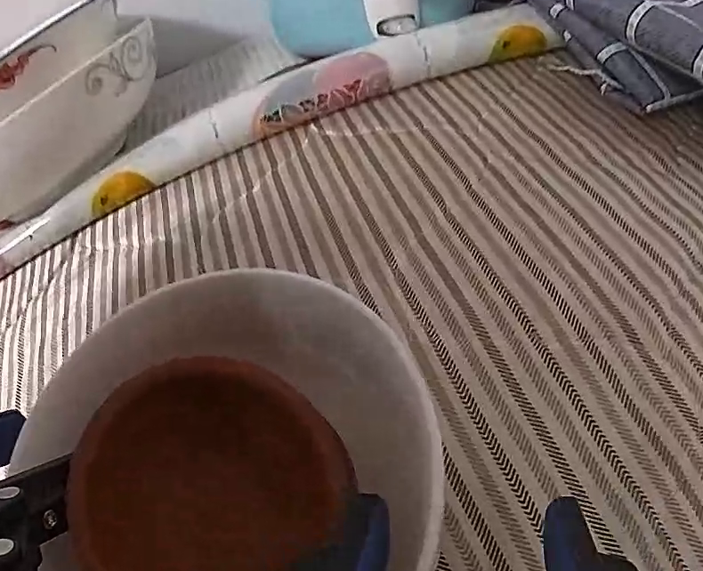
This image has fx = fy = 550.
Q: how far away is the spot at (119, 217) from the spot at (446, 369)
Give it in meters.
A: Best guess: 0.211 metres.
Q: Can you tell how far the spot at (322, 465) is from the camera? Give it in meters.
A: About 0.119 metres.
Q: If I'm looking through this camera, how far away is the spot at (446, 369)? Give it in meters.
A: Its depth is about 0.184 metres.
Q: How far would I have to move to get from the spot at (335, 338) to the spot at (314, 19) in a straight line? Give it in meters.
A: Straight line: 0.266 metres.
Q: Find the distance between the spot at (335, 338) and the camera. Give it in meters.
A: About 0.139 metres.
Q: What is the depth value of the spot at (119, 217)? Give it in meters.
A: 0.293 metres, roughly.
Q: Tell me the distance from the viewpoint to the spot at (48, 509). Give it in meters.
A: 0.117 metres or so.
